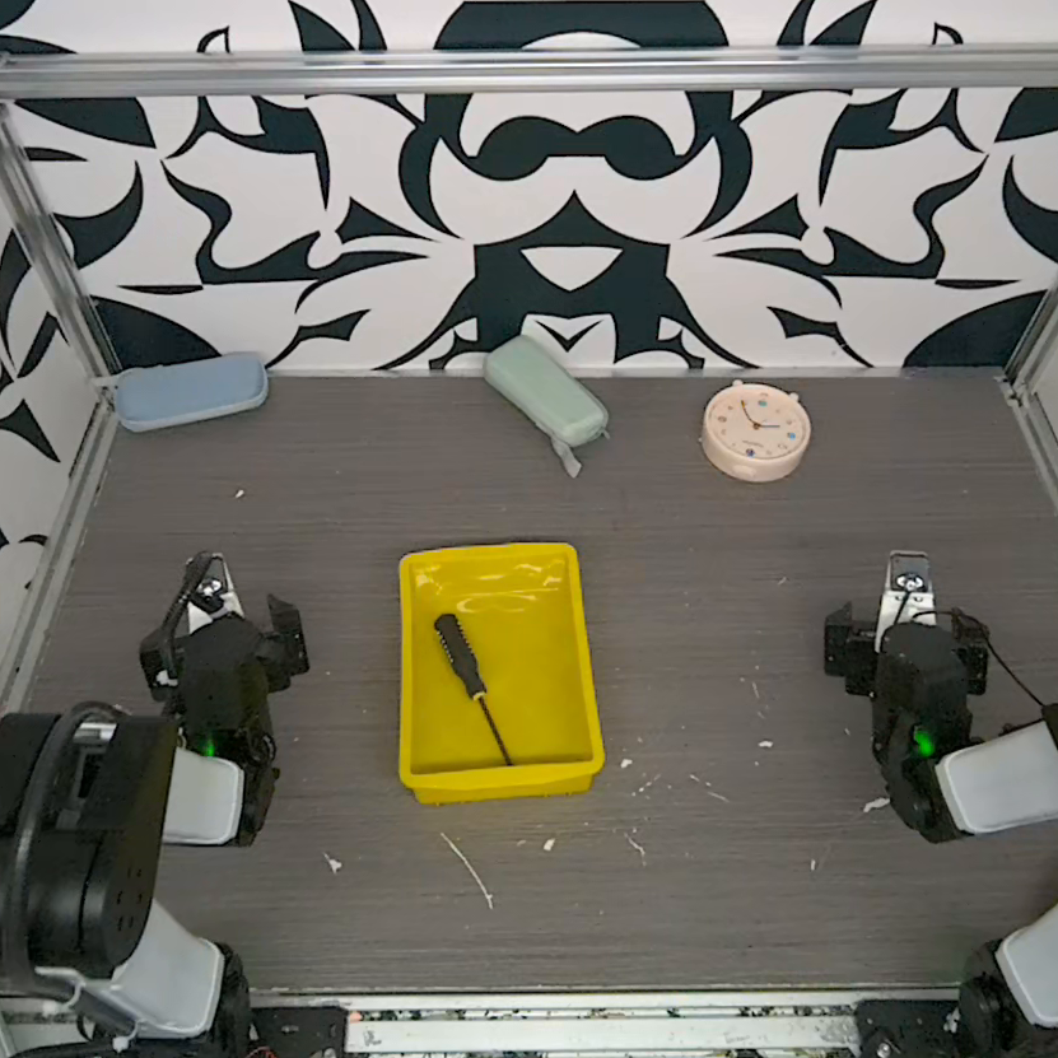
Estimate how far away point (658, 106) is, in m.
1.009
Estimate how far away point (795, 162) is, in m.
1.054
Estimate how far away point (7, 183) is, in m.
1.025
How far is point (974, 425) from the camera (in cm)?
122.4
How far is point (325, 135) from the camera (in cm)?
102.7
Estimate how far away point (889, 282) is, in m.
1.176
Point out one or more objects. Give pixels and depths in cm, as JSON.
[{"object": "black yellow screwdriver", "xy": [455, 646], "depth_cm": 96.2}, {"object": "pink round clock", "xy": [753, 433], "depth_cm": 114.3}, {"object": "yellow plastic bin", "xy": [517, 610], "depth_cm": 103.1}, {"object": "green glasses case", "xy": [571, 419], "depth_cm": 115.4}]
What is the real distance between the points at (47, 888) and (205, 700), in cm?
27.0
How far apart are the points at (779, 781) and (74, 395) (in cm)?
95.7
